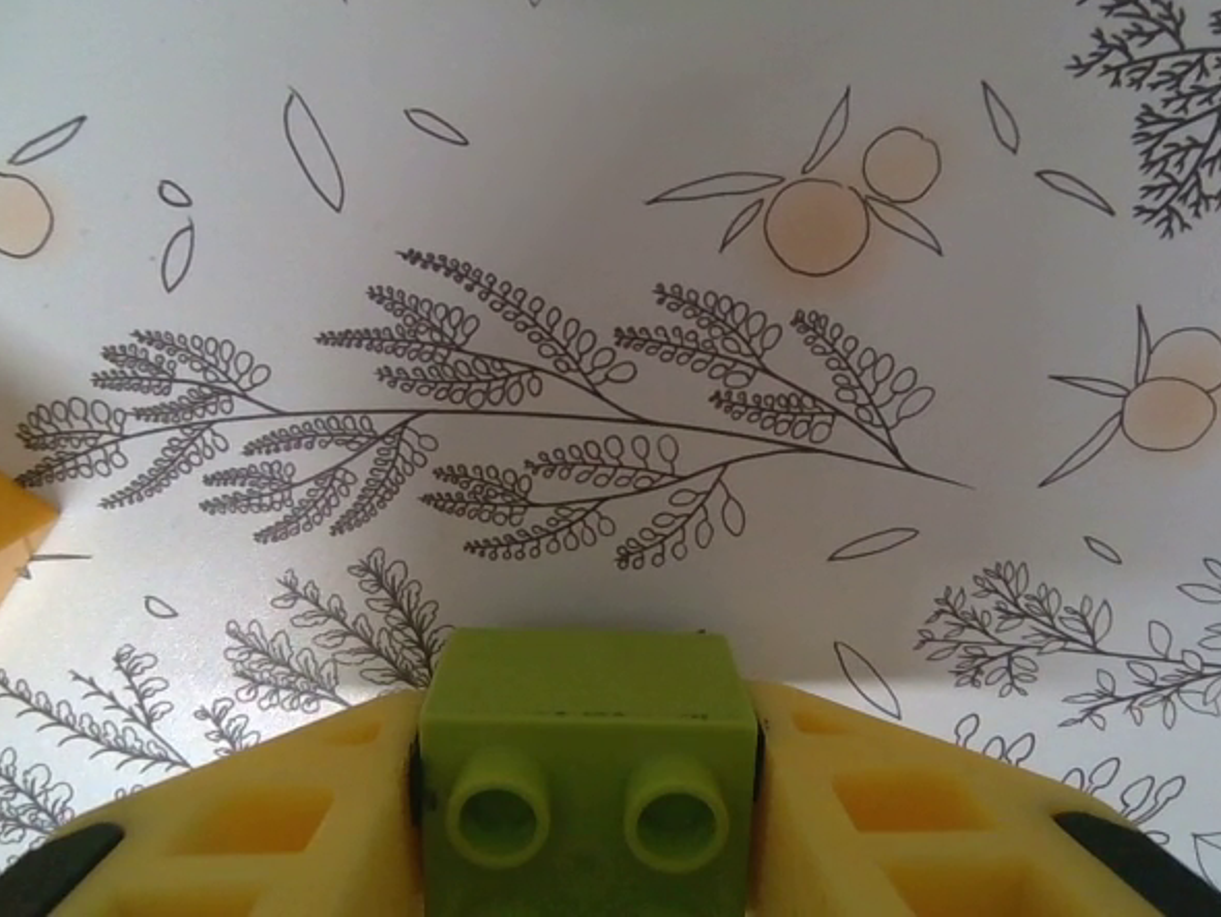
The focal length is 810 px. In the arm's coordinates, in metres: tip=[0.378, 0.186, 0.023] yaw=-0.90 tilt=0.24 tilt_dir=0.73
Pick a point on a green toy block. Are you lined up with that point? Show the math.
Green toy block: at (588, 756)
Going straight down, the gripper lands at: (583, 727)
Gap right in the image ≈ 0.000 m
Gap up in the image ≈ 0.006 m (as if seen from straight overhead; perspective puts the point's pixel below the landing spot)
Image right, in the arm's axes = (cos(yaw), sin(yaw)) = (cos(-0.90), sin(-0.90)) = (0.622, -0.783)
Image up, in the arm's axes = (-sin(yaw), cos(yaw)) = (0.783, 0.622)
Move = gap right × image right + gap up × image up = 0.000 × (0.622, -0.783) + 0.006 × (0.783, 0.622) = (0.005, 0.004) m
New position = tip + move = (0.378, 0.186) + (0.005, 0.004) = (0.383, 0.190) m
Distance to move = √(0.005² + 0.004²) = 0.006 m
Lined up (within 0.02 m)? 0.006 < 0.02, so yes
